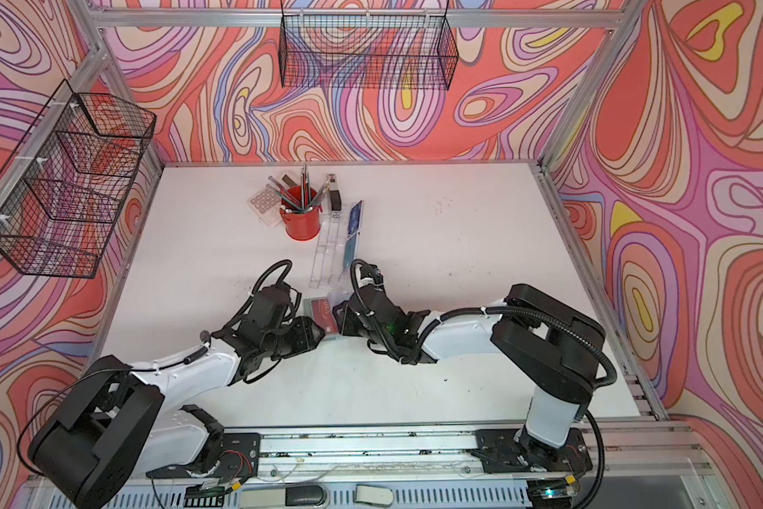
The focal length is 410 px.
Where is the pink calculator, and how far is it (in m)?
(266, 202), 1.122 m
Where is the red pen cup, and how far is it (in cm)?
(301, 216), 102.8 cm
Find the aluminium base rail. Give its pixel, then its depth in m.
(554, 469), 0.662 m
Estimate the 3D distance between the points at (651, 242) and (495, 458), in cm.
55.0
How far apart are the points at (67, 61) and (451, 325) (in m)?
0.93
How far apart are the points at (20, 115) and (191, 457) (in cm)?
65.5
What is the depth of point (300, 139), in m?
1.22
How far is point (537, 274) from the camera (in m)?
1.00
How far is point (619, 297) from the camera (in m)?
0.97
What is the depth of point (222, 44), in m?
0.99
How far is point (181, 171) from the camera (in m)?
1.25
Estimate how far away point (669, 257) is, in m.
0.81
